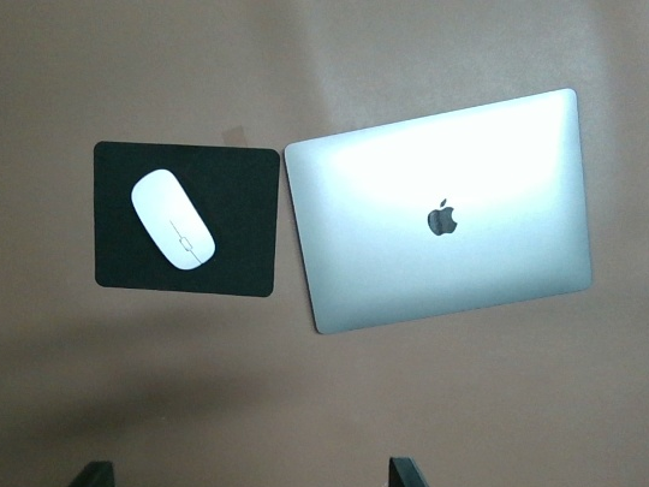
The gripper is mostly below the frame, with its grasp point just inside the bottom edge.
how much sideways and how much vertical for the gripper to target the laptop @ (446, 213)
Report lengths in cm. 18.3 centimetres to the right, then 11.8 centimetres up
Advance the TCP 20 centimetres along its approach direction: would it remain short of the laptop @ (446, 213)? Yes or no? yes
